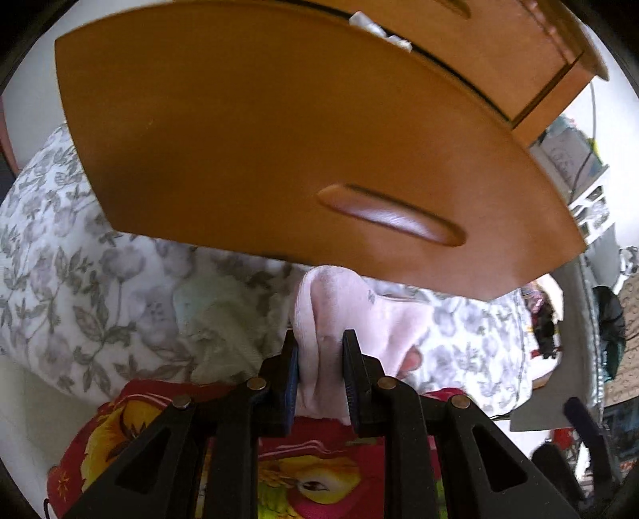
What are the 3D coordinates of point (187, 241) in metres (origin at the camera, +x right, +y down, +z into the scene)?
(-0.089, -0.022, 0.148)

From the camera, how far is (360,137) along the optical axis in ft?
0.268

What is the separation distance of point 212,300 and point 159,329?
76 mm

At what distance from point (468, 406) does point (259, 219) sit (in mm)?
129

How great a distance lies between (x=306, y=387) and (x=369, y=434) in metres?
0.050

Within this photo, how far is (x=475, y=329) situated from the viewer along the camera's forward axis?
38.3 cm

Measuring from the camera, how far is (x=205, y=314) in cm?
20.7

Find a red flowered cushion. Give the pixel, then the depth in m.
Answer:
[319, 470], 0.103 m

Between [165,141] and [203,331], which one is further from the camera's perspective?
[203,331]

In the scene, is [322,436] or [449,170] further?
[322,436]

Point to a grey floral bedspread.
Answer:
[72, 279]

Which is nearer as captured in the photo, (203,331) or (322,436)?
(322,436)

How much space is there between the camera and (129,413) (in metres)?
0.097

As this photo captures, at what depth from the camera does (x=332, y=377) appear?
110 millimetres

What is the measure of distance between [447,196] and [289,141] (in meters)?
0.079

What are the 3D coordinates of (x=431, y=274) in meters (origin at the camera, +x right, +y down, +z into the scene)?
(0.090, 0.000, 0.179)

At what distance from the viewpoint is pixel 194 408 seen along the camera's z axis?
66mm

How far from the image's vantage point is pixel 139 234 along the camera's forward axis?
136 mm

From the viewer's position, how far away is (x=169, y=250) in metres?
0.255
